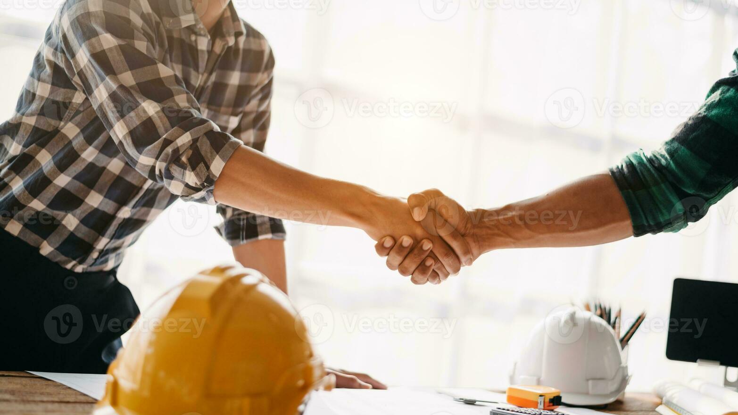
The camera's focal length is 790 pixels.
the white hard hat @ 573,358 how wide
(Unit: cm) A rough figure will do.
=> 21
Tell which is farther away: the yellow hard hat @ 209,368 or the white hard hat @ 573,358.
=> white hard hat
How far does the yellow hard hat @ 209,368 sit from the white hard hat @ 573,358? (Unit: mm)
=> 857
